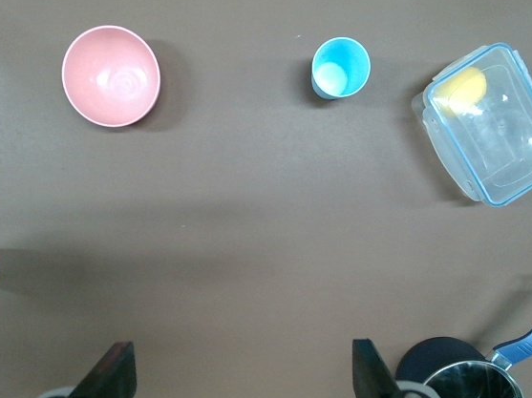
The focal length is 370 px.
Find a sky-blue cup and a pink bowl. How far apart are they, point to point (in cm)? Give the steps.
Sky-blue cup: pixel (340, 63), depth ≈ 54.3 cm
Pink bowl: pixel (111, 79), depth ≈ 54.1 cm
Difference across the image ≈ 33.9 cm
Depth difference = 54.3 − 54.1 = 0.2 cm
Distance = √(difference across the image² + depth difference²) = √(33.9² + 0.2²) = 33.9 cm
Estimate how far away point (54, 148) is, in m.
0.565
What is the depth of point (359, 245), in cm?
59.4
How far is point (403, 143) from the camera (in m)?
0.573
